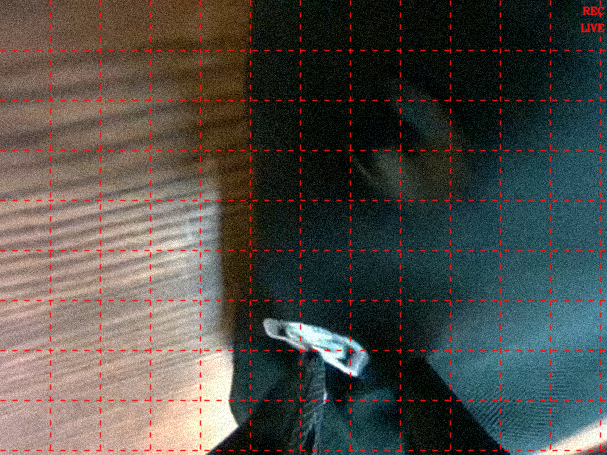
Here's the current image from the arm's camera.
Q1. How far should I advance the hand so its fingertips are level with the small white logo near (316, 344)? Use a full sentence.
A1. The forward offset of the small white logo near (316, 344) from the gripper's fingertips along the gripper's pointing direction is 1.4 centimeters.

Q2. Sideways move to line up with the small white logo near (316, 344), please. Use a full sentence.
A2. Compared with the fingertips, the small white logo near (316, 344) sits off to the side by 1.2 centimeters to the left.

